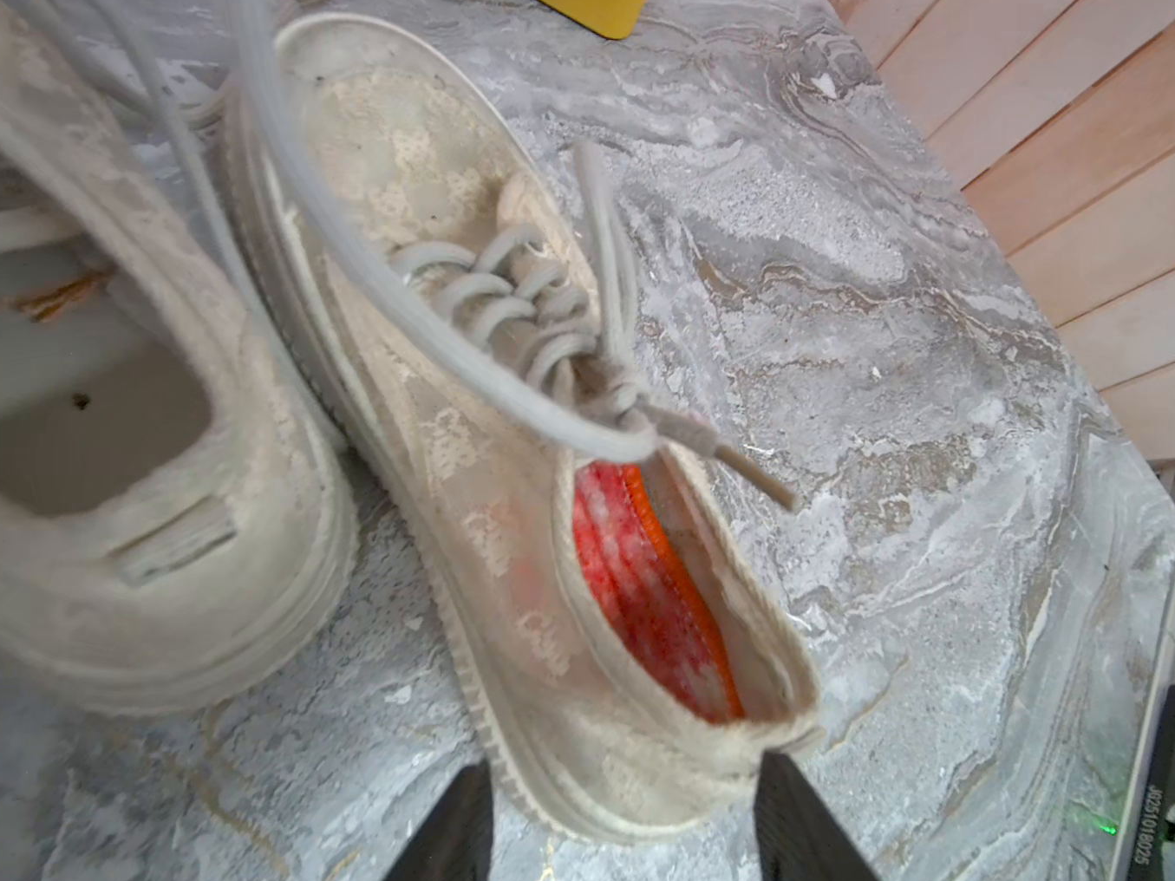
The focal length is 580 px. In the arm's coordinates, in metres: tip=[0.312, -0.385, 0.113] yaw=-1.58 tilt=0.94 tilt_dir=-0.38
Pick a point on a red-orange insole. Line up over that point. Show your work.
Red-orange insole: pixel (639, 588)
Spot straight below the gripper: (534, 760)
Error right in the picture ≈ 0.021 m
Error up in the picture ≈ 0.036 m
Picture right, in the arm's axes = (cos(yaw), sin(yaw)) = (cos(-1.58), sin(-1.58)) = (-0.009, -1.000)
Picture up, in the arm's axes = (-sin(yaw), cos(yaw)) = (1.000, -0.009)
Move = error right × picture right + error up × picture up = 0.021 × (-0.009, -1.000) + 0.036 × (1.000, -0.009) = (0.036, -0.021) m
Goal = tip + move = (0.312, -0.385) + (0.036, -0.021) = (0.348, -0.406) m
Distance to move = √(0.036² + (-0.021)²) = 0.042 m
Lined up already (within 0.02 m)? 0.042 ≥ 0.02, so no
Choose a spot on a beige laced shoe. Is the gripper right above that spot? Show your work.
Beige laced shoe: pixel (431, 426)
Spot straight below the gripper: (534, 760)
Error right in the picture ≈ -0.034 m
Error up in the picture ≈ 0.070 m
Picture right, in the arm's axes = (cos(yaw), sin(yaw)) = (cos(-1.58), sin(-1.58)) = (-0.009, -1.000)
Picture up, in the arm's axes = (-sin(yaw), cos(yaw)) = (1.000, -0.009)
Move = error right × picture right + error up × picture up = -0.034 × (-0.009, -1.000) + 0.070 × (1.000, -0.009) = (0.070, 0.033) m
Goal = tip + move = (0.312, -0.385) + (0.070, 0.033) = (0.382, -0.352) m
Distance to move = √(0.070² + 0.033²) = 0.077 m
Lined up (within 0.02 m)? 0.077 ≥ 0.02, so no
